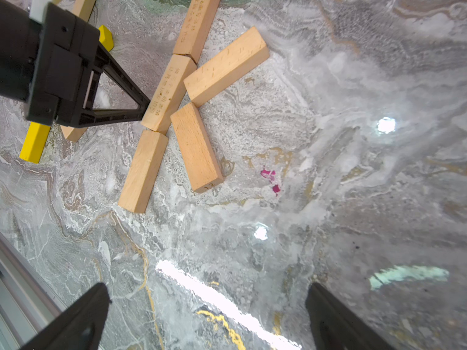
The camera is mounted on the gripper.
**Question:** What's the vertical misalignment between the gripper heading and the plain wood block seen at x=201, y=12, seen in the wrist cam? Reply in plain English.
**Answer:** That's 13.5 cm up, gripper frame.

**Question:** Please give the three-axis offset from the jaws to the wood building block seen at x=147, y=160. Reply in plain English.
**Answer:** About 5.7 cm to the left, 1.5 cm up and 12.1 cm forward.

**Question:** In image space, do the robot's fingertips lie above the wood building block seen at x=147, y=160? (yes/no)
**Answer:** No.

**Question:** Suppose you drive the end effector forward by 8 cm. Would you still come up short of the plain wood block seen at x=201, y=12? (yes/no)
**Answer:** Yes.

